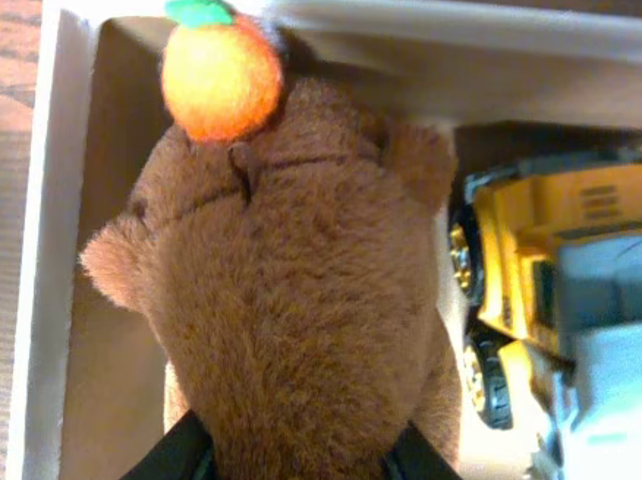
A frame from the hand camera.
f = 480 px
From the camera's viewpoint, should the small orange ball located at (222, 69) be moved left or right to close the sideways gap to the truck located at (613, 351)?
right
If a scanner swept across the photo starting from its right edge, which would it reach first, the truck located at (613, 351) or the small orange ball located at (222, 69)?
the truck
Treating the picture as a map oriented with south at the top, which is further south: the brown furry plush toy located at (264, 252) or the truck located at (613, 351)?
the brown furry plush toy
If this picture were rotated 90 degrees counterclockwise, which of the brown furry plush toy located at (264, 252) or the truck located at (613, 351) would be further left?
the brown furry plush toy
